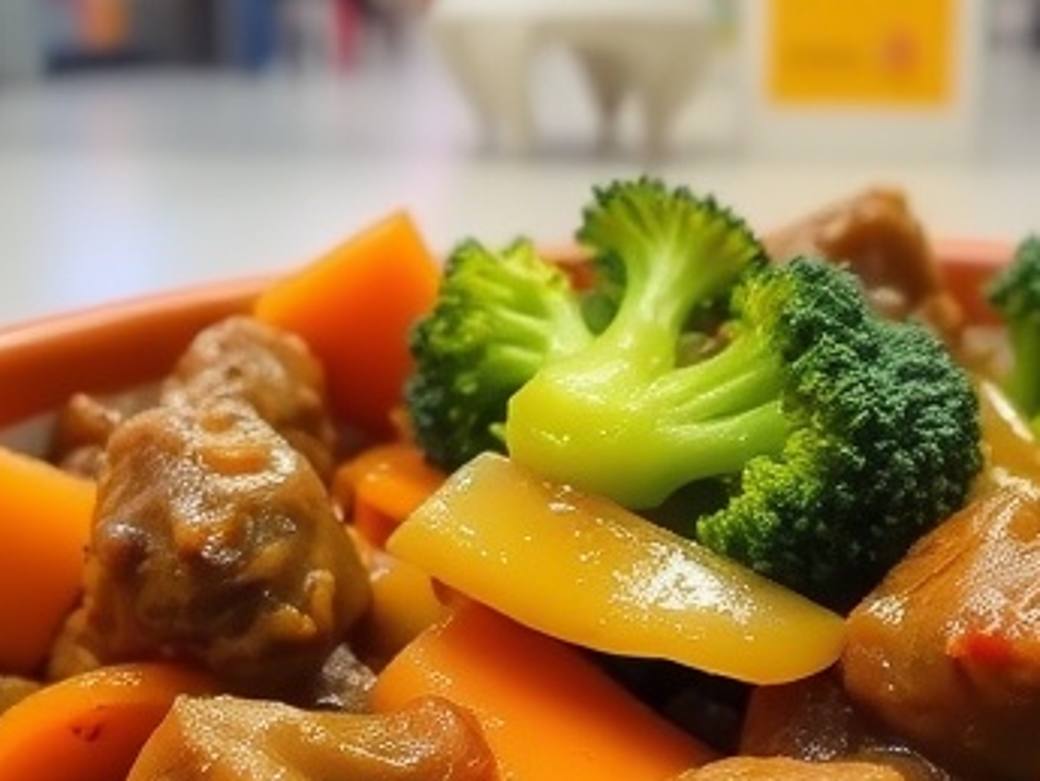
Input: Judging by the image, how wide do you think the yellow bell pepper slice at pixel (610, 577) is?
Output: 1.3 cm
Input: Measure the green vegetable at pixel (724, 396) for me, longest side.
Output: 5.4 cm
